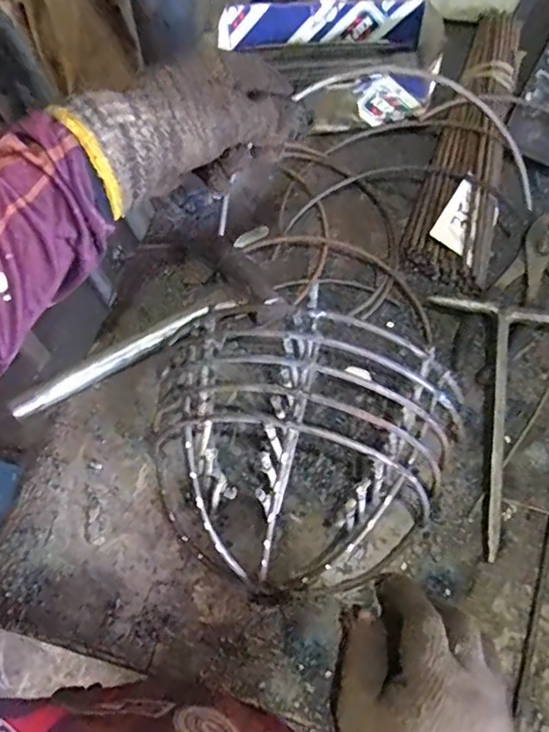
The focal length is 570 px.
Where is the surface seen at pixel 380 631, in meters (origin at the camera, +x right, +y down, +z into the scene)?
(0.069, 0.172, 0.369)

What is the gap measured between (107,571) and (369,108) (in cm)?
51.5

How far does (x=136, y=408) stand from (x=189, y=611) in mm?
170

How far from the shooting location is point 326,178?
61.5 cm

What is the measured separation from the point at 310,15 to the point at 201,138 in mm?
409

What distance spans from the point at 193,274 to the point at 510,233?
1.046 ft

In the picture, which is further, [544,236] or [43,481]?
[544,236]

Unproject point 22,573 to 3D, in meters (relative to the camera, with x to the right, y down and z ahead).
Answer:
(-0.187, 0.155, 0.424)

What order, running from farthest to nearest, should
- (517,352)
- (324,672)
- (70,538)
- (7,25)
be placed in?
(7,25), (517,352), (70,538), (324,672)

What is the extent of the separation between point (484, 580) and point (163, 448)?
10.54 inches

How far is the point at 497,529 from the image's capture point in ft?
1.42

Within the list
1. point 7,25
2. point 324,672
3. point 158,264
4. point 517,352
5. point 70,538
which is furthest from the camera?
point 7,25

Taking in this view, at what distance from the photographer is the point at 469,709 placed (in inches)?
12.96

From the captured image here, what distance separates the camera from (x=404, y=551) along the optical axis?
0.44 metres

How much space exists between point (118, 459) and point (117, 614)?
0.386 feet

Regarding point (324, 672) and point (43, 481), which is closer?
point (324, 672)

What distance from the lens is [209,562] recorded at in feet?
1.41

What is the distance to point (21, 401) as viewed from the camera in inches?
18.35

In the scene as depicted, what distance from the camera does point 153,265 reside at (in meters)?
0.56

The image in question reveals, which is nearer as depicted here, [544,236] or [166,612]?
[166,612]

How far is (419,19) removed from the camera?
649mm

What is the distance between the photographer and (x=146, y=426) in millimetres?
487

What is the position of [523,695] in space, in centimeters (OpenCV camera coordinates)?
(17.0, 22.5, 39.0)
